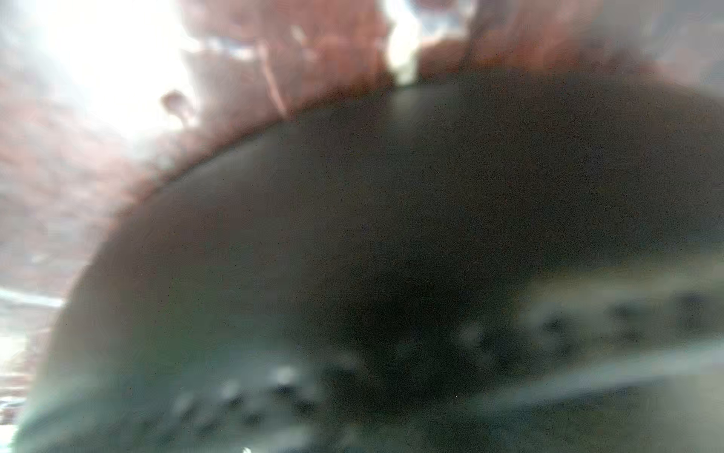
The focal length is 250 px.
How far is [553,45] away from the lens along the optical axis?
1.45 inches

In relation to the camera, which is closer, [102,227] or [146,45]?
[146,45]

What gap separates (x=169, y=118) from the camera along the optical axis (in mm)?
36

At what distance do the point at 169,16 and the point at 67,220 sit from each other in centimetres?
4.3

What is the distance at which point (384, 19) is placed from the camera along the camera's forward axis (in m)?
0.031

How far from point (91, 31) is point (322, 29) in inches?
0.98

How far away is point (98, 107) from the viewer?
0.033 m

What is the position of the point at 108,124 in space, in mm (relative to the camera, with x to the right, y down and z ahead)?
(-35, -13, 35)

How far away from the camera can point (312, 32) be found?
31mm

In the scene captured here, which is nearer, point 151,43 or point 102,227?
point 151,43

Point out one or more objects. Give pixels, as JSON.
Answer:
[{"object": "blurred belt strap", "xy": [391, 236]}]

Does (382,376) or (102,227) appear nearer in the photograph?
(382,376)

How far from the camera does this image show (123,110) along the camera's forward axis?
3.4 centimetres

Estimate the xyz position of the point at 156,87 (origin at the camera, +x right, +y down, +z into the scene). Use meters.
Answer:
(-0.026, -0.017, 0.032)

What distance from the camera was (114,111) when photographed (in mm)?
34

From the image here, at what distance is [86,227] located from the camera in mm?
48
